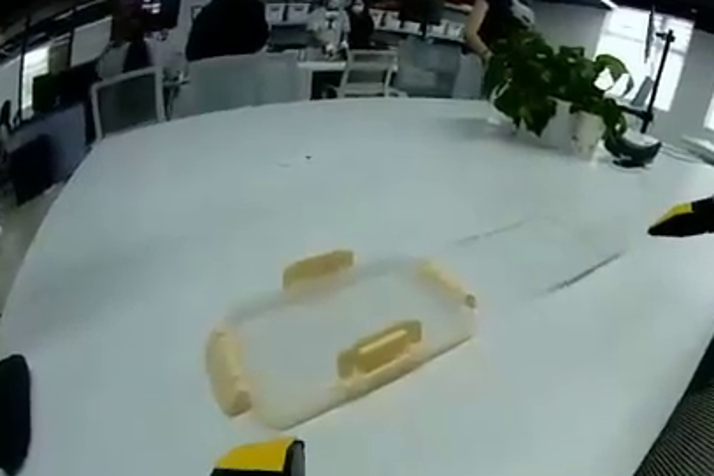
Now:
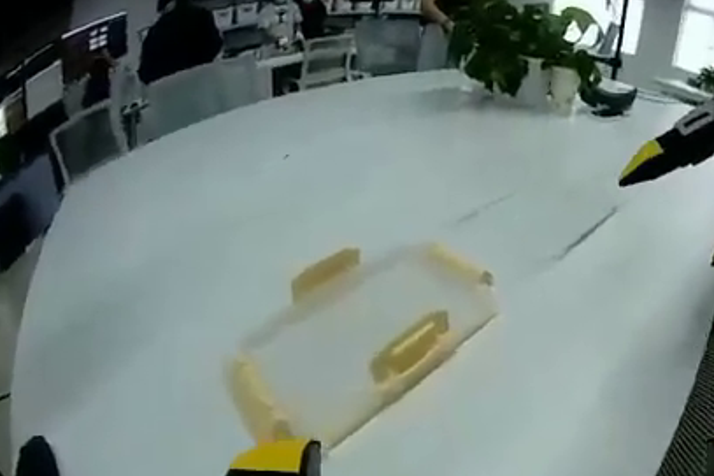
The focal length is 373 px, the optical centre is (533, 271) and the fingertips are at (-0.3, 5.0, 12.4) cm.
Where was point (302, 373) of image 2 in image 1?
[275, 354]
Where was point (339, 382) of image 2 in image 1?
[307, 369]
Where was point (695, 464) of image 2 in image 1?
out of view
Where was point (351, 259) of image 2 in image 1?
[344, 260]
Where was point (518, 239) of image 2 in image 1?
[514, 269]
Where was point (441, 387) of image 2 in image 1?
[407, 392]
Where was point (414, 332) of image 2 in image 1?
[384, 336]
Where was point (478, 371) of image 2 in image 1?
[448, 384]
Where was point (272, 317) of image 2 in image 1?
[261, 297]
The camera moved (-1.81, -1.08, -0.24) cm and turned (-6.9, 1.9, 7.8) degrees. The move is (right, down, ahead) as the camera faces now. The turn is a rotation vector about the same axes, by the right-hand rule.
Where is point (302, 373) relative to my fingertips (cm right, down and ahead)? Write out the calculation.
In image 1: (275, 354)
Lens distortion: too large to triangulate
Depth ≈ 18.9 cm
Right of the camera ≈ -14.1 cm
Down from the camera ≈ 6.1 cm
From the fingertips = (right, down, depth) − fingertips = (-14.1, 6.1, 18.9) − (-0.3, 5.0, 12.4) = (-13.8, 1.1, 6.5) cm
If I closed now, would that point be between the fingertips? no
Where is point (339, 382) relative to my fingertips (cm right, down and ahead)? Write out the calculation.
In image 1: (307, 369)
Lens distortion: too large to triangulate
Depth ≈ 19.0 cm
Right of the camera ≈ -11.4 cm
Down from the camera ≈ 6.4 cm
From the fingertips = (right, down, depth) − fingertips = (-11.4, 6.4, 19.0) − (-0.3, 5.0, 12.4) = (-11.1, 1.4, 6.6) cm
If I closed now, would that point be between the fingertips? no
